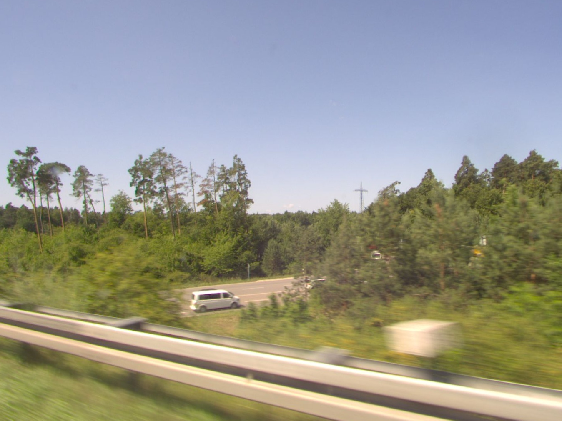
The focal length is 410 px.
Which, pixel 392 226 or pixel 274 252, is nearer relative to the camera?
pixel 392 226

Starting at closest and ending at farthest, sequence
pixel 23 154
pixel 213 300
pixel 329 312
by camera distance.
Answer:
pixel 329 312 < pixel 213 300 < pixel 23 154

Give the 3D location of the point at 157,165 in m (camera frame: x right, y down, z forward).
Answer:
(-23.82, -8.31, 81.77)

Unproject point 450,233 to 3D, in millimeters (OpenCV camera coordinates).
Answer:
(9743, 1260, 22803)

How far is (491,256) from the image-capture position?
2164 centimetres

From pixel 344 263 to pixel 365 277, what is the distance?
2.27 meters

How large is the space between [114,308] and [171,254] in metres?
62.5

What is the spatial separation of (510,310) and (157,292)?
817 cm

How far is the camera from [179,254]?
7374 centimetres

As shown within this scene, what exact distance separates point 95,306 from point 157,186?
72.9 m

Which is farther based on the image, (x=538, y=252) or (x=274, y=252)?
(x=274, y=252)

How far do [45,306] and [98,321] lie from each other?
528 centimetres

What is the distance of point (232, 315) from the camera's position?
41630mm

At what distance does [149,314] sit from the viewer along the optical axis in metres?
9.09

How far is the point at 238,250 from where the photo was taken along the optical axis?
77.0 m

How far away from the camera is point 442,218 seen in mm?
23733

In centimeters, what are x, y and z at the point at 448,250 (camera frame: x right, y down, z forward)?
(943, 214, 2240)

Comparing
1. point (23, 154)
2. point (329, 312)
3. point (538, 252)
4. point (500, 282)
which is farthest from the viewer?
point (23, 154)

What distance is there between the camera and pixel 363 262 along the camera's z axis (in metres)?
22.5

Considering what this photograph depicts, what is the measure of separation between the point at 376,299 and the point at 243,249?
59.8 meters

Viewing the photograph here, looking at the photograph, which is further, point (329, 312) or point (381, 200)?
point (329, 312)

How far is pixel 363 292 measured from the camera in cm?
2305

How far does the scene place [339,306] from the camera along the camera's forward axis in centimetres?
2805
